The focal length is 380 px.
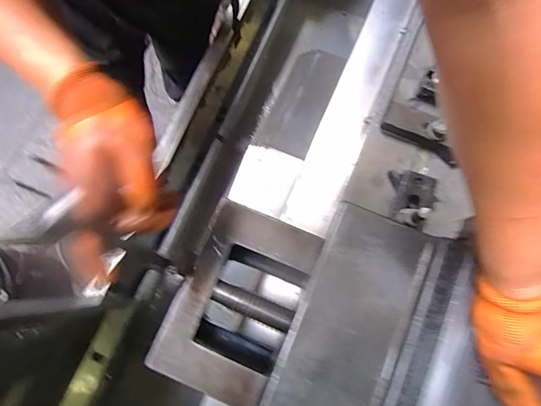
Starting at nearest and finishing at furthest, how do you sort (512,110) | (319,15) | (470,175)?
(512,110), (470,175), (319,15)

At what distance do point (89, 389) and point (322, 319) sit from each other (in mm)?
620

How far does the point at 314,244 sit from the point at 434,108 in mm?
309

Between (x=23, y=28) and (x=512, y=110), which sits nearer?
(x=512, y=110)

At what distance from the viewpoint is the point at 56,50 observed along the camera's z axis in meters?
0.329

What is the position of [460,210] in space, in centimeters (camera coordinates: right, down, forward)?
(30.9, 1.2, 61.1)

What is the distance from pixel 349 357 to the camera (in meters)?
0.387

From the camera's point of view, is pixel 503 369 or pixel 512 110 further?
pixel 503 369

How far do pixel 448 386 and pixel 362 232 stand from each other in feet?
0.550

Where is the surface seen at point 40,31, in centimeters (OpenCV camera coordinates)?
(-20.0, -14.9, 32.8)

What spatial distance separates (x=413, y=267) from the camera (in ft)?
1.338

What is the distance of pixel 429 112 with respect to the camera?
23.40 inches

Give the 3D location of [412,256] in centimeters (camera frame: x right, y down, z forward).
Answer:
(15.5, 5.8, 41.0)

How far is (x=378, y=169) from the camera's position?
611mm

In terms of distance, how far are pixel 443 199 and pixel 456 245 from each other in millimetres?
261

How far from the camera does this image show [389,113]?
0.627 meters

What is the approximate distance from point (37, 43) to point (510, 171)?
15.05 inches

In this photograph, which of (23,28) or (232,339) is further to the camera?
(232,339)

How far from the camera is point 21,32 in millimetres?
326

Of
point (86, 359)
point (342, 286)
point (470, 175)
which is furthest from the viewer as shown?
point (86, 359)

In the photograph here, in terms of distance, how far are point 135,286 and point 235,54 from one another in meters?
0.637

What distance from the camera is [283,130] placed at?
898mm

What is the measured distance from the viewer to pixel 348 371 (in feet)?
1.258
